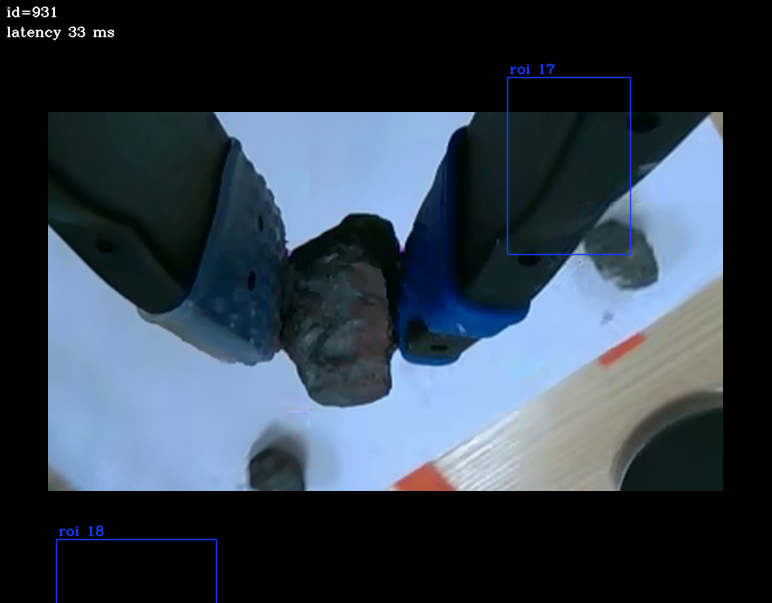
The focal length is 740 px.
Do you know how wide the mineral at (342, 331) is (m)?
0.023 m
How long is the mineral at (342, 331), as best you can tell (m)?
0.038 m
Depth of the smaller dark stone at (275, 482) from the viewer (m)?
0.293 m
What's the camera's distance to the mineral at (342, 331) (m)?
0.144 m
